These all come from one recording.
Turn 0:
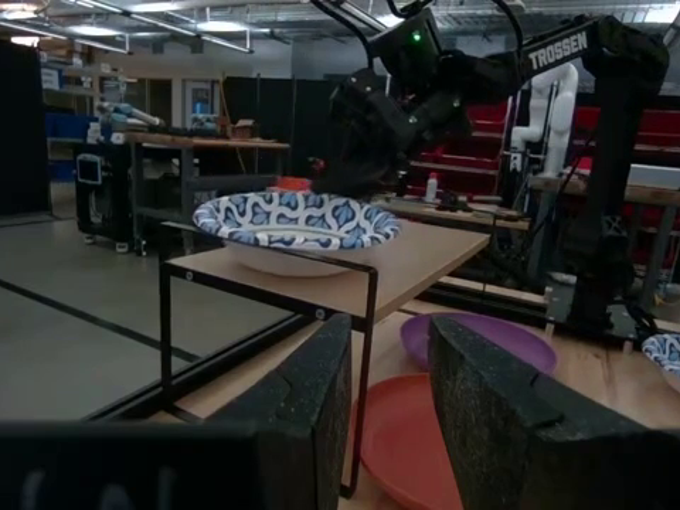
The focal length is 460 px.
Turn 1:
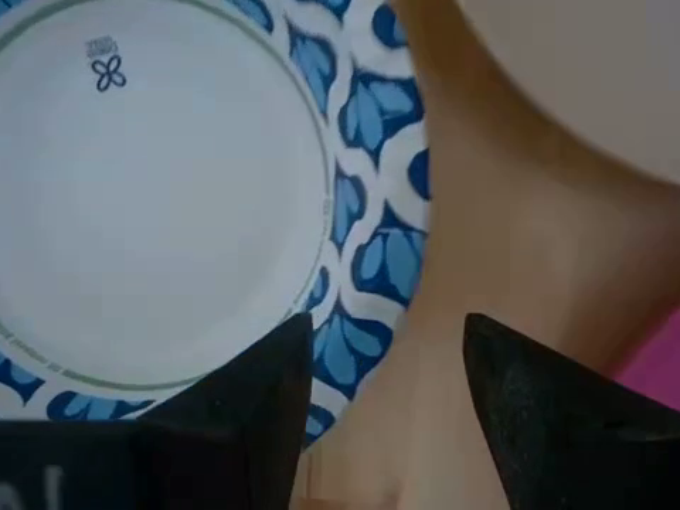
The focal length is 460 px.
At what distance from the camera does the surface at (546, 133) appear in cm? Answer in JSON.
{"value_cm": 15}

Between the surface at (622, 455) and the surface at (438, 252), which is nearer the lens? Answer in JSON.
{"value": "surface at (622, 455)"}

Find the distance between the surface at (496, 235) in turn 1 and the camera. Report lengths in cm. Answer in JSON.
{"value_cm": 15}

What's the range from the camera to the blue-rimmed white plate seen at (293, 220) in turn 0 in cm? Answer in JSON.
{"value_cm": 49}

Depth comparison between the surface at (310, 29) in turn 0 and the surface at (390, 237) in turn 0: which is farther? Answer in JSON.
{"value": "surface at (310, 29) in turn 0"}

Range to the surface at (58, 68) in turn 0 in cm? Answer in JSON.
{"value_cm": 469}

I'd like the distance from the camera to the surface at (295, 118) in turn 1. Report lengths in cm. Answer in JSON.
{"value_cm": 14}

